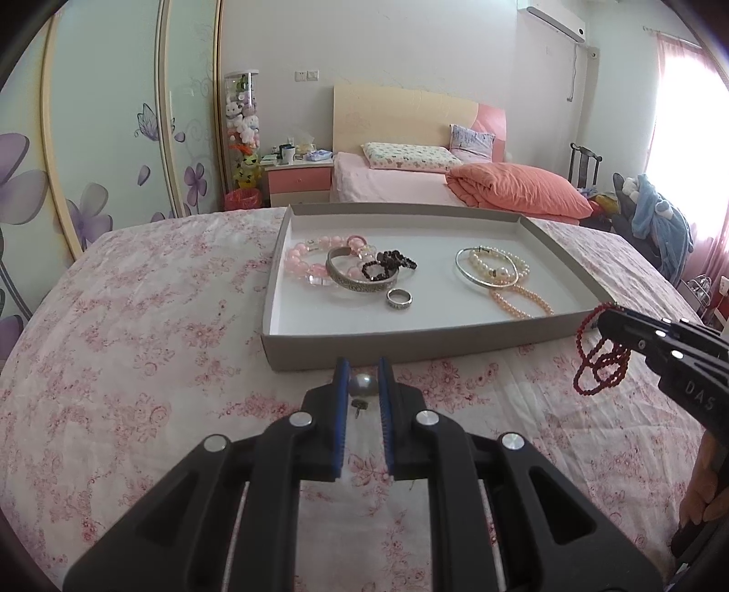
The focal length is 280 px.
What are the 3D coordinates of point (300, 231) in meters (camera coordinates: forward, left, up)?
(0.312, 0.073, 0.076)

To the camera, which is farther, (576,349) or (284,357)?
(576,349)

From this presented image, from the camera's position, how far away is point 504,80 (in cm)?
165.5

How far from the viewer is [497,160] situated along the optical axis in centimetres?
203.0

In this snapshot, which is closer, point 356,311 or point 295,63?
point 356,311

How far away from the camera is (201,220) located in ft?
1.166

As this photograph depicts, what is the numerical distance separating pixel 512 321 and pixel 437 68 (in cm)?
236.0

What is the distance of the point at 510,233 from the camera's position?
355mm

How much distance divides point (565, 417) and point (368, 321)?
0.558 feet

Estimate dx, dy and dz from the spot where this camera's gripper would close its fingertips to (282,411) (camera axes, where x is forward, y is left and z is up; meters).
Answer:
(0.023, 0.048, -0.034)

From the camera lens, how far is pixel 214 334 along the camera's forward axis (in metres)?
0.194

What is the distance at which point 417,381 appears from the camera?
17.7 centimetres

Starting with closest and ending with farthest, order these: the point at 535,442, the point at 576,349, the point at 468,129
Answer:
the point at 535,442, the point at 576,349, the point at 468,129

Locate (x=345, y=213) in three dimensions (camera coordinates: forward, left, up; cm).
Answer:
(32.2, 2.2, 10.0)

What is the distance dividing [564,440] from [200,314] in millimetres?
297

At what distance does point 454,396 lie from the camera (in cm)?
16.7

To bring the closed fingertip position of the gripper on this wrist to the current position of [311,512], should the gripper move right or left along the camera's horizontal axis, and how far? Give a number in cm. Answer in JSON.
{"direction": "left", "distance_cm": 2.6}

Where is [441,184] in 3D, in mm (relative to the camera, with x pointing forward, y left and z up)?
(1500, -455, 658)

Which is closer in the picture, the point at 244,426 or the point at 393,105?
the point at 244,426

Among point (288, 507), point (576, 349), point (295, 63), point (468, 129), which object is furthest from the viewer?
point (468, 129)

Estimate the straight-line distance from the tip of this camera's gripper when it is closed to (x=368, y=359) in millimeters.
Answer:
45

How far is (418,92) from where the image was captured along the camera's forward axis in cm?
168.5

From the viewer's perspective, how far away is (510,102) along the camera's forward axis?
179.2cm

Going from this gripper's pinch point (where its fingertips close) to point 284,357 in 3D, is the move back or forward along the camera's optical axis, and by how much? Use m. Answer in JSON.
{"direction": "forward", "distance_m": 0.034}

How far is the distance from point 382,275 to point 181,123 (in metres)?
1.624

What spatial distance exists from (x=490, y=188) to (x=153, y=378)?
1261 millimetres

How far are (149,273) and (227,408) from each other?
0.212 meters
